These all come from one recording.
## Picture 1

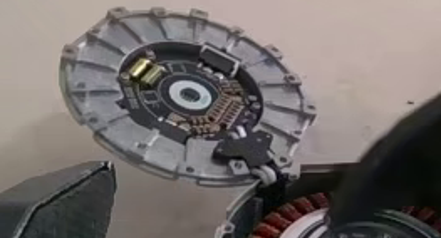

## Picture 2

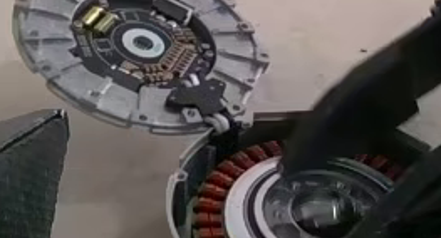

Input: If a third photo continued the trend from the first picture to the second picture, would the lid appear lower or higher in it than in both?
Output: Higher
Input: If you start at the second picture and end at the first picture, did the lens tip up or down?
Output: Up
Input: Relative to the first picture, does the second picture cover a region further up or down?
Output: Down
